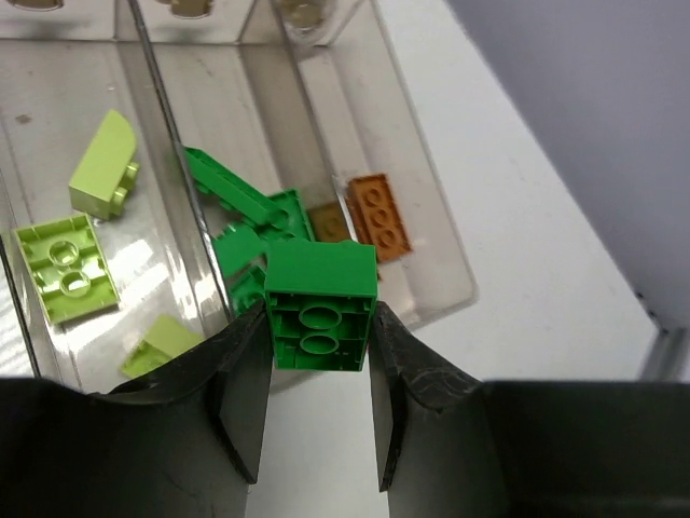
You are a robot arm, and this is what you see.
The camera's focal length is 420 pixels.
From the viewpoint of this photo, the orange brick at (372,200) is 31.4 cm away.
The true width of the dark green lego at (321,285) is 3.1 cm.
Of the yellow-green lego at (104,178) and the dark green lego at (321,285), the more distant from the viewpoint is the yellow-green lego.
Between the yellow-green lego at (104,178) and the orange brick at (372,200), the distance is 17.7 cm.
